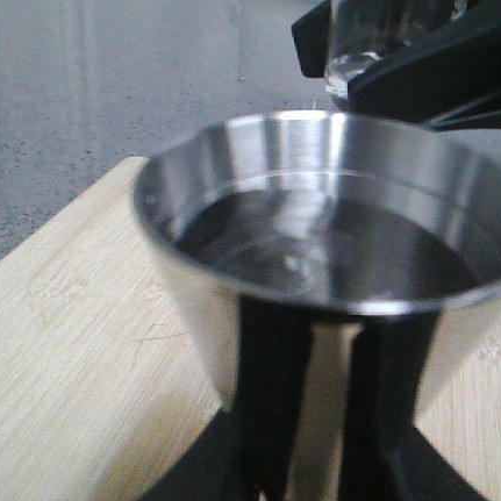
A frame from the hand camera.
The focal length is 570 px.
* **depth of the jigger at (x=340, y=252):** 8.6 cm
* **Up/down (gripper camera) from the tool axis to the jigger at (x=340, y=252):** up
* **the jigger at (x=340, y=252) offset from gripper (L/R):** right by 0.5 cm
